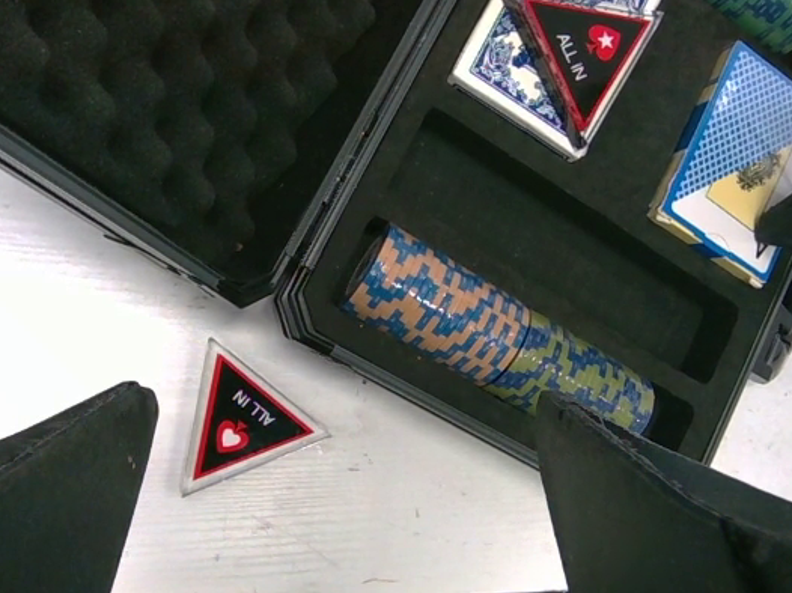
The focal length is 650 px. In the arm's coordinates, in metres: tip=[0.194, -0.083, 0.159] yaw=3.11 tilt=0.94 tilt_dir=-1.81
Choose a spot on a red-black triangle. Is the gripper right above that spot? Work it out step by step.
Red-black triangle: at (253, 425)
Going straight down, the gripper lands at: (264, 372)
Error right in the image ≈ -0.005 m
Error up in the image ≈ -0.023 m
Image right, in the arm's axes = (cos(yaw), sin(yaw)) = (cos(3.11), sin(3.11)) = (-1.000, 0.032)
Image up, in the arm's axes = (-sin(yaw), cos(yaw)) = (-0.032, -1.000)
Move = error right · image right + error up · image up = -0.005 · (-1.000, 0.032) + (-0.023) · (-0.032, -1.000) = (0.006, 0.023) m
New position = tip + move = (0.194, -0.083) + (0.006, 0.023) = (0.200, -0.060) m
Distance to move = √(0.006² + 0.023²) = 0.024 m
Lined up (within 0.02 m)? 0.024 ≥ 0.02, so no
